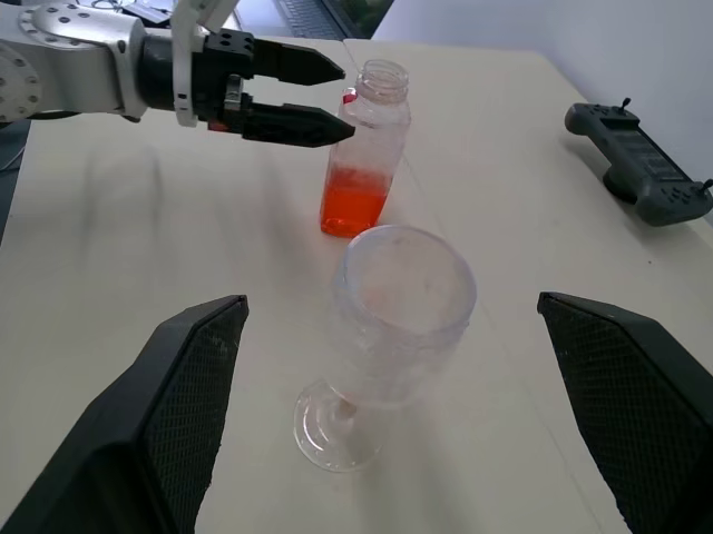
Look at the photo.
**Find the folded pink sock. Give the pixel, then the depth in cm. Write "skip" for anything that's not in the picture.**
skip

